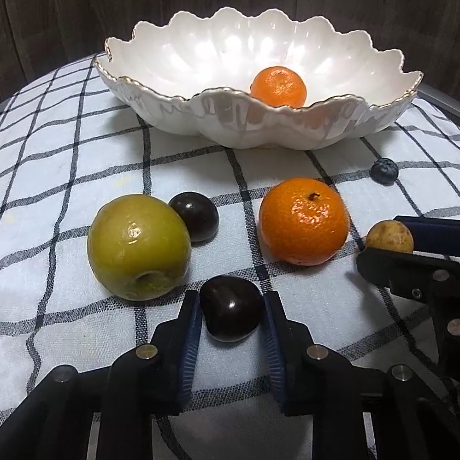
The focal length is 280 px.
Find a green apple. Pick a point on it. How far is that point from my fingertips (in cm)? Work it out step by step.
Where the fingertips would meet: pixel (230, 301), depth ~ 13.1 cm
Green apple: pixel (138, 248), depth ~ 10.5 cm
Ahead = object depth - fingertip depth = 10.5 - 13.1 = -2.6 cm
Right of the fingertips ~ -3.5 cm
Down from the fingertips ~ -2.7 cm
Straight-line distance = sqrt(ahead**2 + right**2 + down**2) = sqrt((-2.6)**2 + (-3.5)**2 + (-2.7)**2) = 5.1 cm
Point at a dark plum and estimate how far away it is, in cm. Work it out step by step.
Position in the image: (196, 216)
Edge pixels: (184, 192), (212, 238)
Size in the image = sqrt((212 - 184)**2 + (238 - 192)**2) = 54 px
Actual size ~ 2.9 cm
Depth = focal length * actual size / size in the image = 280 * 2.9 / 54 = 15.0 cm
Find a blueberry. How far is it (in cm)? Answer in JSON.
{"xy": [385, 171], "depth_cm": 17.9}
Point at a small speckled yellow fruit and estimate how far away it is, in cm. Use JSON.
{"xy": [389, 237], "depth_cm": 12.0}
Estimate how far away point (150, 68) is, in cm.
25.0
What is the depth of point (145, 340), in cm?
11.7
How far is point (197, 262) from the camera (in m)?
0.146
